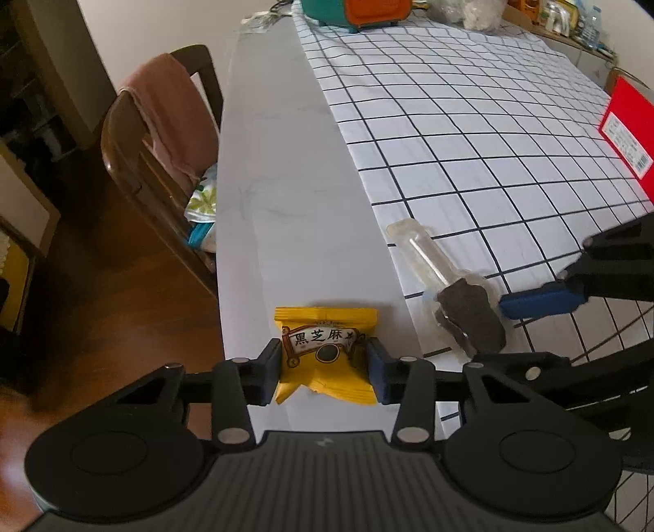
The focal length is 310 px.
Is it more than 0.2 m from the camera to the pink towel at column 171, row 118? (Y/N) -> Y
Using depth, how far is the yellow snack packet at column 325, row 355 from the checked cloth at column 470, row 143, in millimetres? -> About 250 mm
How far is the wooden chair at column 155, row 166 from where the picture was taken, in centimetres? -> About 45.8 cm
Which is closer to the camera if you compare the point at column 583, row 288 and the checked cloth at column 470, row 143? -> The point at column 583, row 288
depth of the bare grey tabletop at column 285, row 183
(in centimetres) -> About 24.3 cm
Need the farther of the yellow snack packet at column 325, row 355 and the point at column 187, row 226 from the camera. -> The point at column 187, row 226
